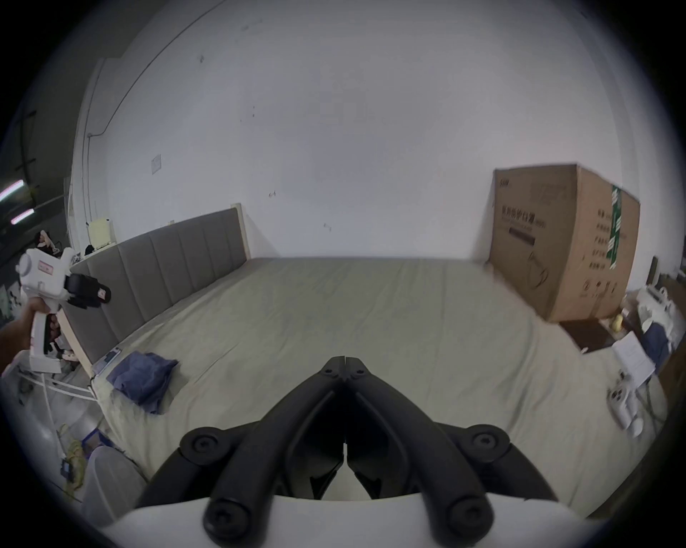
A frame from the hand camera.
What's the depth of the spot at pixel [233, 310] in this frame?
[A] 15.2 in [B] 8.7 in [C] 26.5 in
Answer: C
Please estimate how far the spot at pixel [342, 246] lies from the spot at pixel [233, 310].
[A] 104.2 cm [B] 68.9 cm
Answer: B
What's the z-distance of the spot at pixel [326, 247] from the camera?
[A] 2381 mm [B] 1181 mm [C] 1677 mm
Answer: B
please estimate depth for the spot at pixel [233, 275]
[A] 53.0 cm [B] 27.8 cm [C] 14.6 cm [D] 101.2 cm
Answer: D
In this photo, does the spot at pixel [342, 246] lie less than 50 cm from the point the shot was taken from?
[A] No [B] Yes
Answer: A
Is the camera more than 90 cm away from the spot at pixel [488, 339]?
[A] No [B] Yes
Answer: A
